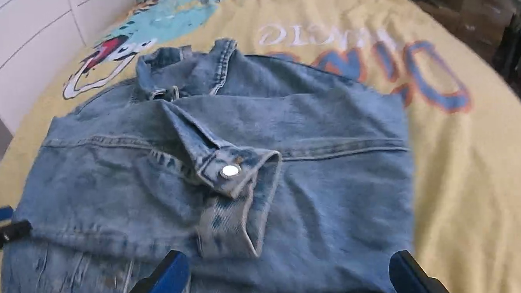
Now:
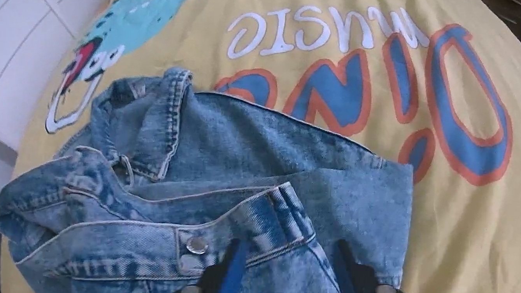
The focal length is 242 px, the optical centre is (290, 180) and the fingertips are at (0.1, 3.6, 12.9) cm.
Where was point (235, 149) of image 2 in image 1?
[275, 83]
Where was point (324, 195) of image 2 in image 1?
[347, 97]
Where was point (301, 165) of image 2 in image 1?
[326, 90]
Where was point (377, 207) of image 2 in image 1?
[383, 108]
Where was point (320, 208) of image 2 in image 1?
[344, 104]
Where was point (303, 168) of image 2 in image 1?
[328, 90]
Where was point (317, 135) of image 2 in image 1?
[335, 77]
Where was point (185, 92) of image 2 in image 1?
[234, 52]
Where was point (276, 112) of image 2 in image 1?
[306, 65]
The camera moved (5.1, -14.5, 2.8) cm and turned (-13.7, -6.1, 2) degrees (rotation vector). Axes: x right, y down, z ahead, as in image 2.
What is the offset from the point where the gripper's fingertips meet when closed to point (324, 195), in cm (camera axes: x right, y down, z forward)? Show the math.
Same point in image 1: (347, 97)
Lens distortion: small
With the camera's turn undone = (347, 97) rotated by (13.7, 6.1, -2) degrees = (380, 18)
Parallax in y = 18 - 195 = -177 px
Pixels from centre = 18 - 180 = -162 px
Depth = (focal length * move down - pixels from centre * move ahead) / parallax = (242 * (-14.5) - (-162) * 2.8) / (-177) = (-3509 - (-453.6)) / (-177) = -3055.4 / (-177) = 17.3 cm
Right of the camera = (x - centre x) * depth / focal length = (324 - 290) * 17.3 / 242 = 2.4 cm
Down from the camera = (y - centre y) * depth / focal length = (195 - 180) * 17.3 / 242 = 1.1 cm
Offset = (right, down, depth) - fingertips = (2.4, 1.1, 17.3) - (0.1, 3.6, 12.9) = (2.3, -2.5, 4.4) cm
Between the fingers? no
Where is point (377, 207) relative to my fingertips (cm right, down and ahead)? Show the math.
Same point in image 1: (383, 108)
Lens distortion: too large to triangulate
Depth ≈ 16.2 cm
Right of the camera ≈ 6.1 cm
Down from the camera ≈ 1.9 cm
Offset = (right, down, depth) - fingertips = (6.1, 1.9, 16.2) - (0.1, 3.6, 12.9) = (6.0, -1.7, 3.3) cm
Between the fingers? no
